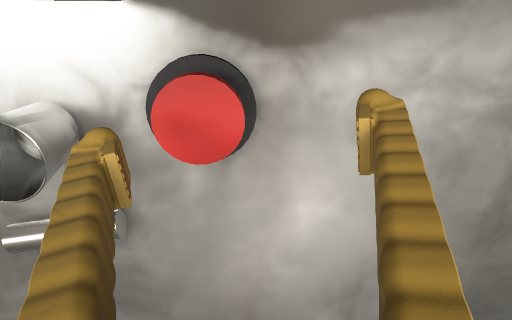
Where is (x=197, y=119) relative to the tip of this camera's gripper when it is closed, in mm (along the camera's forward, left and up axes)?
(46, 34, 17)

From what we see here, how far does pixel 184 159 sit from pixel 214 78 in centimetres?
6.7

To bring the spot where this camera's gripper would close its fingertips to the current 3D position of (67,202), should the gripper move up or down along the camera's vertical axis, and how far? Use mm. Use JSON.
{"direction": "down", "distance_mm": 30}

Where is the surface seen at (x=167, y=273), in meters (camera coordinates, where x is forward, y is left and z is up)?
(0.376, 0.089, -0.114)

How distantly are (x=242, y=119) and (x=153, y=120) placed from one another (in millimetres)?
66

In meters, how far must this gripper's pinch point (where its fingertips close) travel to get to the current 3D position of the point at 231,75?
0.082

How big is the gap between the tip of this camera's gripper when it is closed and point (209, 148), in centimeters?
6.1

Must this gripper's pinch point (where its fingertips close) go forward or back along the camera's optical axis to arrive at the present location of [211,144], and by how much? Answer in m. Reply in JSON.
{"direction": "forward", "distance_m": 0.054}

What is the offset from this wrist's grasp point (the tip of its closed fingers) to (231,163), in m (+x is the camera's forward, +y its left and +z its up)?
(0.100, 0.012, -0.016)

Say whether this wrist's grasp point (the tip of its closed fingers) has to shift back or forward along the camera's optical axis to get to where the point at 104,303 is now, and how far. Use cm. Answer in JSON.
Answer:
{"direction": "back", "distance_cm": 12.1}

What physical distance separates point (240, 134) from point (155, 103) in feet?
0.217

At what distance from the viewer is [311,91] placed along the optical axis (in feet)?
1.020

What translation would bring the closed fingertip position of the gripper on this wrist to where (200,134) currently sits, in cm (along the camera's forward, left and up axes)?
(5.0, 3.2, 0.6)

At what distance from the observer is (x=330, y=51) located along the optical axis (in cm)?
29.9

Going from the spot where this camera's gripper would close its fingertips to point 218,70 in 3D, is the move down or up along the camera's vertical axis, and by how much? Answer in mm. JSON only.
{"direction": "up", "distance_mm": 57}

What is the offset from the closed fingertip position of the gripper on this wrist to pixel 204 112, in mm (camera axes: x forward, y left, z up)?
(44, 28, 22)

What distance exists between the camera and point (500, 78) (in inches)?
12.33

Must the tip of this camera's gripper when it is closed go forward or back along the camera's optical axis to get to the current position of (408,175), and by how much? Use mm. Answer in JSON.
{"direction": "back", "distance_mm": 100}

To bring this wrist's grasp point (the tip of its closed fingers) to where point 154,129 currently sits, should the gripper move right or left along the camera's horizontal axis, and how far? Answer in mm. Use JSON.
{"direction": "left", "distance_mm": 66}

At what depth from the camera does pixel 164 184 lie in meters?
0.338
